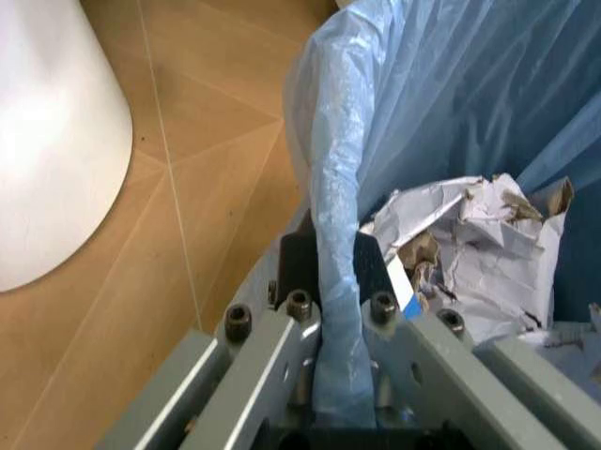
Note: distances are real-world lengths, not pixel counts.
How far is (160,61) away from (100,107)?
0.20m

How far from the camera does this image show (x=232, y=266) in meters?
0.45

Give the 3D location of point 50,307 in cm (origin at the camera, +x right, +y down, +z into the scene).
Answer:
(-35.1, 8.7, 42.6)

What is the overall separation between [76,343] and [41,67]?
0.27 meters

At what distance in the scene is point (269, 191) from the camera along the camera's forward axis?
0.49 metres

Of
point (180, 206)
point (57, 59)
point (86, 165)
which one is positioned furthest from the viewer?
point (180, 206)

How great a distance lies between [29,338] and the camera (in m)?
0.41

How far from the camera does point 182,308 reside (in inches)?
16.92

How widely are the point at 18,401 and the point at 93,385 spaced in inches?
3.60

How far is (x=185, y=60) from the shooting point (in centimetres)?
57.8

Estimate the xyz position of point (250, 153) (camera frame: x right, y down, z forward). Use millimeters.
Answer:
(-81, -93, 515)

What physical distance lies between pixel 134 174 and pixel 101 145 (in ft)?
0.25

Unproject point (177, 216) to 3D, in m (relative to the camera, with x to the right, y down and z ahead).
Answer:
(-0.190, -0.012, 0.475)

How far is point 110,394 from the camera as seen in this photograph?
0.39m

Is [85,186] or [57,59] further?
[85,186]

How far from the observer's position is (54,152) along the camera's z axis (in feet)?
1.17

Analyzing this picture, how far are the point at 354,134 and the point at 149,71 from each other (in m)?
0.57

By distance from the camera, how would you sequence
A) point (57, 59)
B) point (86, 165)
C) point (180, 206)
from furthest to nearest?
point (180, 206)
point (86, 165)
point (57, 59)

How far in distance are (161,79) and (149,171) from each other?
0.496 feet

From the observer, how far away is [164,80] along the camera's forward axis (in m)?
0.56

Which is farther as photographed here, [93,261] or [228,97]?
[228,97]

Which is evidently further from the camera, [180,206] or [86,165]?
[180,206]

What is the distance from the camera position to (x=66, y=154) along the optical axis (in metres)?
0.37
